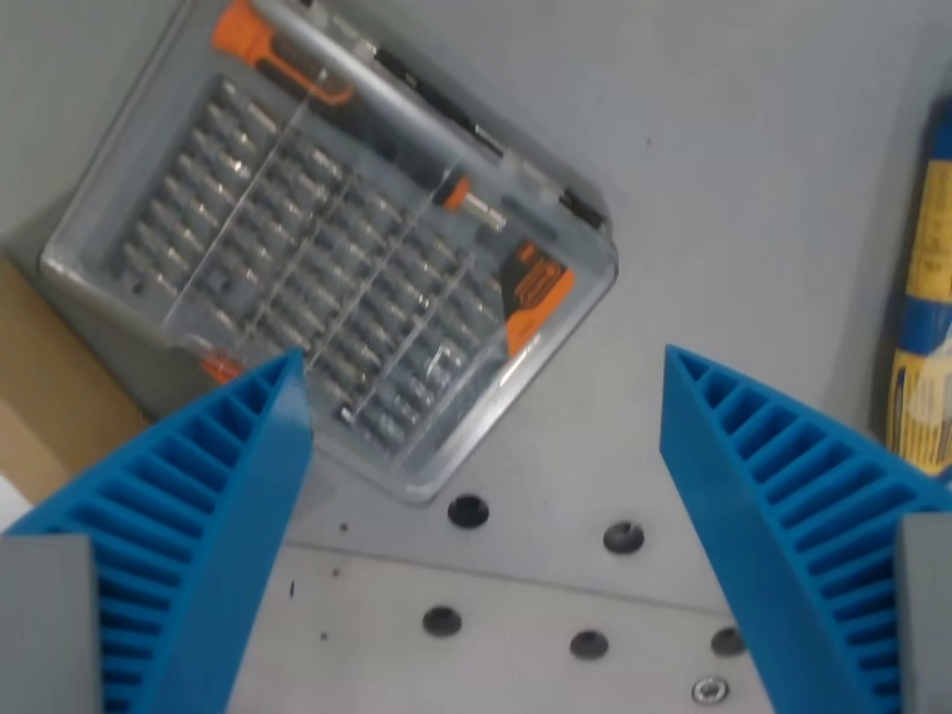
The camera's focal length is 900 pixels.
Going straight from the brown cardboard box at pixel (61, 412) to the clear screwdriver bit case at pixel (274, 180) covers 11.1 centimetres.
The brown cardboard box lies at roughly 31.9 centimetres from the camera.
